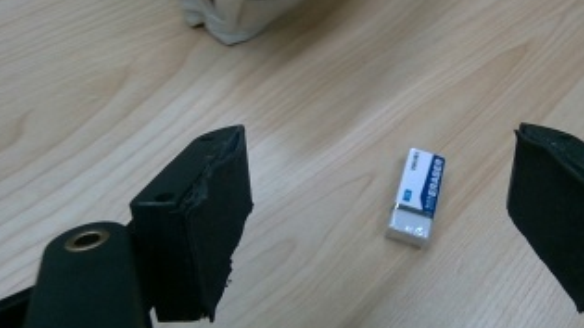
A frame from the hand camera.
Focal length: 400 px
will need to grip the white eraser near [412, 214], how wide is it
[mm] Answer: 17 mm
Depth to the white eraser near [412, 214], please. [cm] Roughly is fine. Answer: 17 cm
